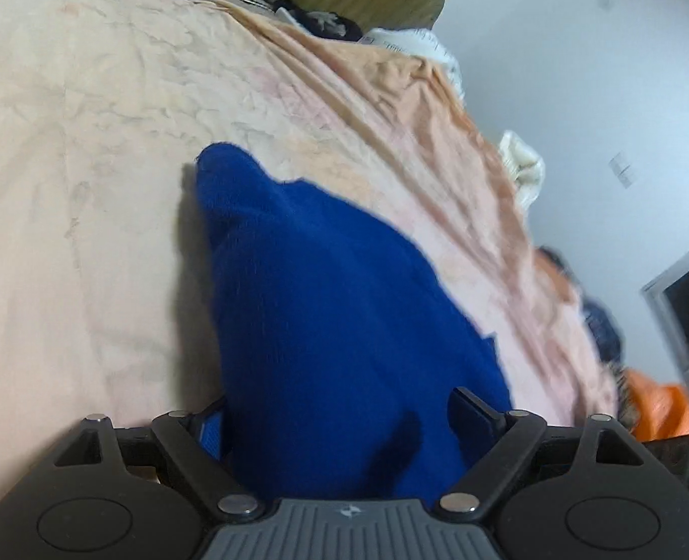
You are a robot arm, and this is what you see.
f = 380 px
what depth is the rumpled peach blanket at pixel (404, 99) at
62.8 cm
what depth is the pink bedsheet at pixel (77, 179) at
14.6 cm
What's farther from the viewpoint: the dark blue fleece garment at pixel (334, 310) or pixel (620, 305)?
pixel (620, 305)
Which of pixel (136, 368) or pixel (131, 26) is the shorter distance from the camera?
pixel (136, 368)
